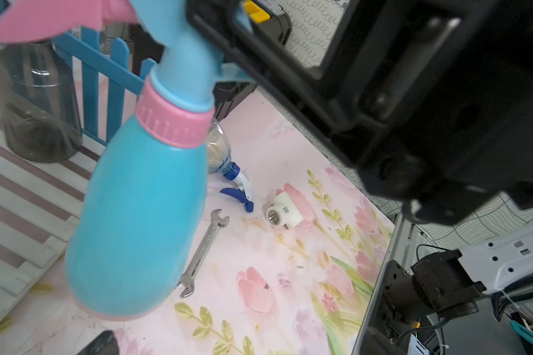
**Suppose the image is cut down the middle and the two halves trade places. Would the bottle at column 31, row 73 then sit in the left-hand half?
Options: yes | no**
no

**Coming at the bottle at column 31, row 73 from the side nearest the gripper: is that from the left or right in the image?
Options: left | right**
right

